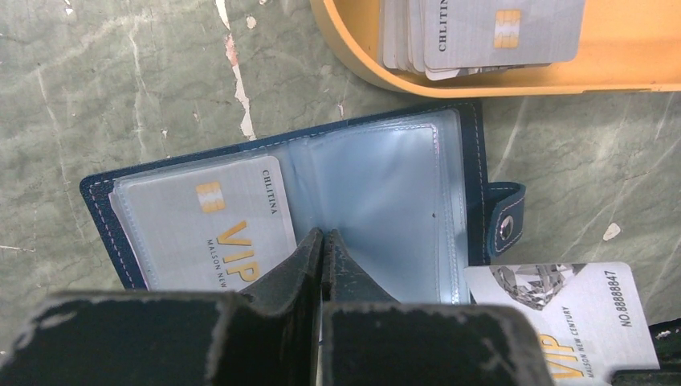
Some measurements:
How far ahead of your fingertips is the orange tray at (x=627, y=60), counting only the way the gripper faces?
5.9cm
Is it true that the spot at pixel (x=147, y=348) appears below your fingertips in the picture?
yes
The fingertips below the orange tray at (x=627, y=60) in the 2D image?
yes
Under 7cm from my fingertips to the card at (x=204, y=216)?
yes
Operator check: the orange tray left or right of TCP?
right
